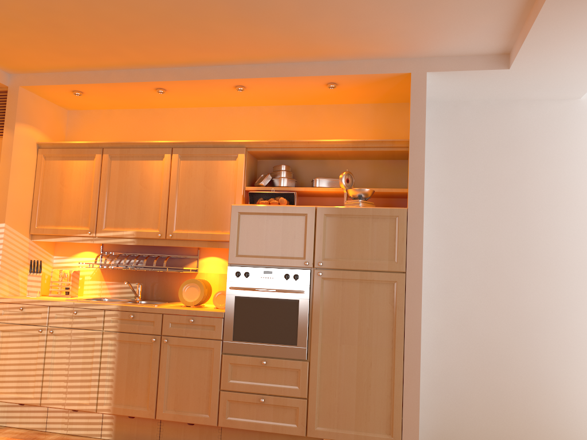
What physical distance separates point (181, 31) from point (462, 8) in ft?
5.42

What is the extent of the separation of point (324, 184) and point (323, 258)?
677 millimetres

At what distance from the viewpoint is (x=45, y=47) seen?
3.49 metres

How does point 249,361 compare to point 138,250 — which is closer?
point 249,361

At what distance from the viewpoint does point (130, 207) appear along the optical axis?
13.1ft

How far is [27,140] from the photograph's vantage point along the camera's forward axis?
409 centimetres

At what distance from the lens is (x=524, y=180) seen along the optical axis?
3.72 m

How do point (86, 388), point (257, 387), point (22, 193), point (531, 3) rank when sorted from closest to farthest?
point (531, 3)
point (257, 387)
point (86, 388)
point (22, 193)

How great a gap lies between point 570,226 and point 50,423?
13.2 feet

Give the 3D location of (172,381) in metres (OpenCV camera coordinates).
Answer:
(-0.83, 1.11, 3.48)

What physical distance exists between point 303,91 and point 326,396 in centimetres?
217

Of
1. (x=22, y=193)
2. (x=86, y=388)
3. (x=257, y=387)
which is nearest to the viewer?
(x=257, y=387)

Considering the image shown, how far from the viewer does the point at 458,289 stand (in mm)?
3726

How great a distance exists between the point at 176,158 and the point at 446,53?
210cm

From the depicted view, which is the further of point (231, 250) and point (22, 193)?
point (22, 193)

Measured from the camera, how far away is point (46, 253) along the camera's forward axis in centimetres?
434

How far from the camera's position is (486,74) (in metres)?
3.33

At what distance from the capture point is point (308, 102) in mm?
4051

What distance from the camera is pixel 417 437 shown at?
312cm

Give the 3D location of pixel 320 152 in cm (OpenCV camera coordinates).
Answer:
(20, -50, 380)

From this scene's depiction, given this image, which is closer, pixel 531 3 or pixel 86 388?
pixel 531 3

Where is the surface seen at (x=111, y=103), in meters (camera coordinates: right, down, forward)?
(-1.54, -0.99, 4.31)

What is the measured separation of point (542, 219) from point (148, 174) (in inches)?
117
